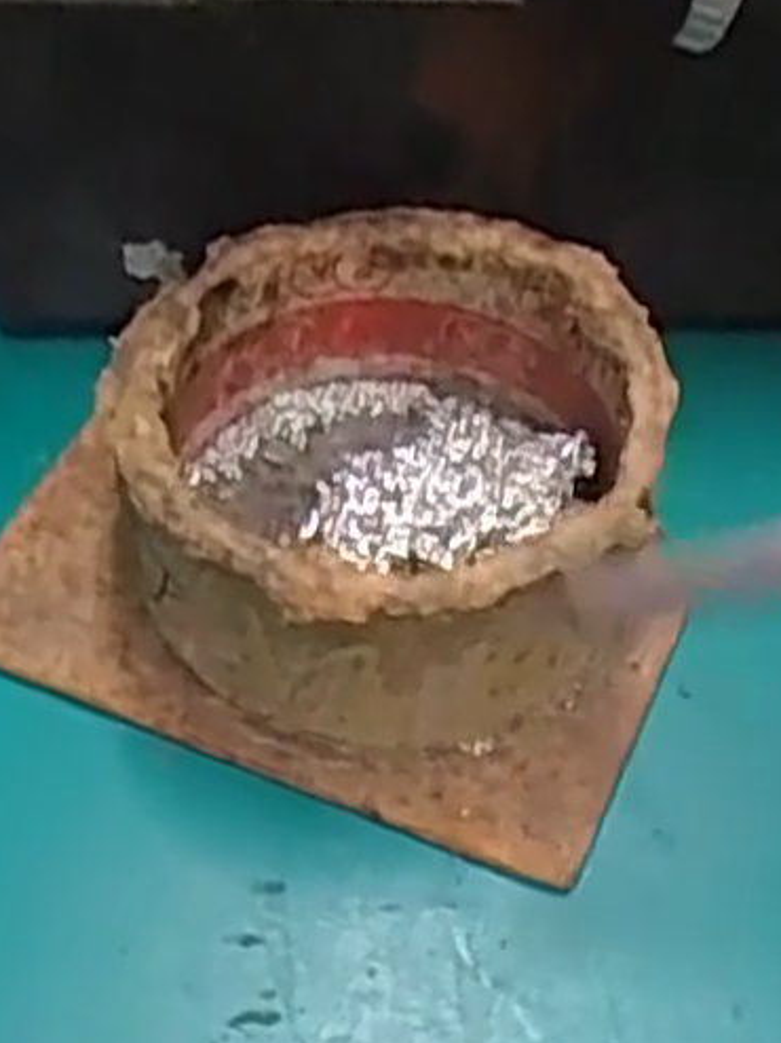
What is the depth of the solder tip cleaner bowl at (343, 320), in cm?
24.4
